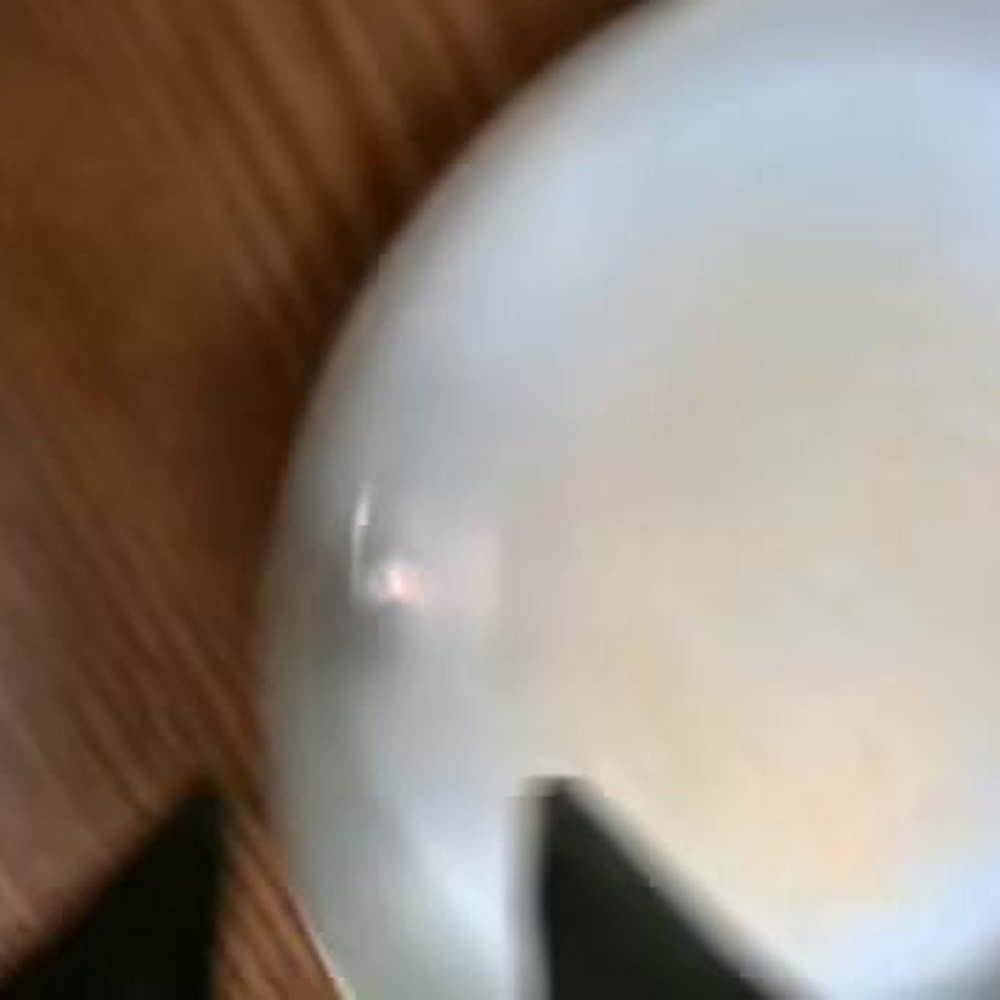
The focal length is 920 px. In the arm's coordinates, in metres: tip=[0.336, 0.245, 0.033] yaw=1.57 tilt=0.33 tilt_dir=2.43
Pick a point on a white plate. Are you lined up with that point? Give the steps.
White plate: pixel (891, 66)
Spot straight below the gripper: (317, 674)
Error right in the picture ≈ 0.077 m
Error up in the picture ≈ 0.084 m
Picture right, in the arm's axes = (cos(yaw), sin(yaw)) = (cos(1.57), sin(1.57)) = (0.001, 1.000)
Picture up, in the arm's axes = (-sin(yaw), cos(yaw)) = (-1.000, 0.001)
Move = error right × picture right + error up × picture up = 0.077 × (0.001, 1.000) + 0.084 × (-1.000, 0.001) = (-0.084, 0.077) m
Goal = tip + move = (0.336, 0.245) + (-0.084, 0.077) = (0.252, 0.322) m
Distance to move = √((-0.084)² + 0.077²) = 0.114 m
Lined up (within 0.02 m)? 0.114 ≥ 0.02, so no
